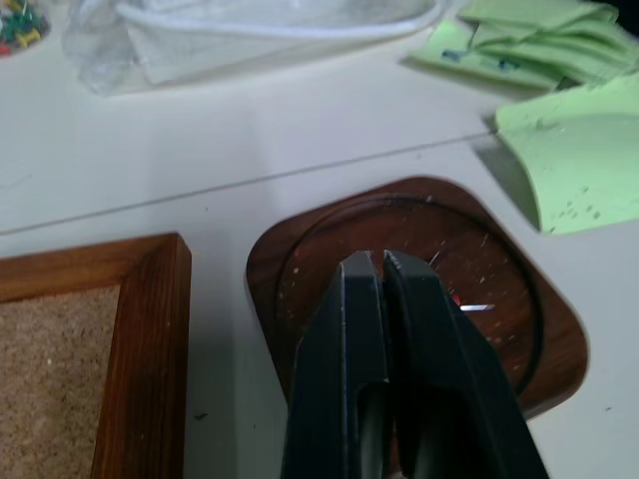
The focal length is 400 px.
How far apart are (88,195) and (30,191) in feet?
0.105

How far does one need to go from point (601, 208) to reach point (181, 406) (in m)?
0.175

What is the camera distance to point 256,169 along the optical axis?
0.187 metres

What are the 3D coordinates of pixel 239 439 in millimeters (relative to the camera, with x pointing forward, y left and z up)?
(112, 22, -58)

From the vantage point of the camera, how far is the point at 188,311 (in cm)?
13.6

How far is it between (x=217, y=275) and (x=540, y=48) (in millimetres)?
215

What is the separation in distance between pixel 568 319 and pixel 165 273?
13.4cm

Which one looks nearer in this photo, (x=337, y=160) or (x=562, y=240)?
(x=562, y=240)

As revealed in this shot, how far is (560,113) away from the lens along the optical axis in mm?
179

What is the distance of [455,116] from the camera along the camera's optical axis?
0.203 m

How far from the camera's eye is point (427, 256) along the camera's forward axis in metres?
0.141

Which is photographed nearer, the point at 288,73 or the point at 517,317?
the point at 517,317

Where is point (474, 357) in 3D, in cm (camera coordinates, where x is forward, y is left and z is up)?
(6.1, -2.5, -1.9)

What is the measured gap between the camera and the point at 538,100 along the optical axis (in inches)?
7.24

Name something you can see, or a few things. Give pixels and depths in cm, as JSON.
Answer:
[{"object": "tray", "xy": [519, 300], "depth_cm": 12.7}]

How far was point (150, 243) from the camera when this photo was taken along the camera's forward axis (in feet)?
0.480

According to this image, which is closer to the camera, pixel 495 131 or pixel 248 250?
pixel 248 250

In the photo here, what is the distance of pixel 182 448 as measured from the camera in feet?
0.366
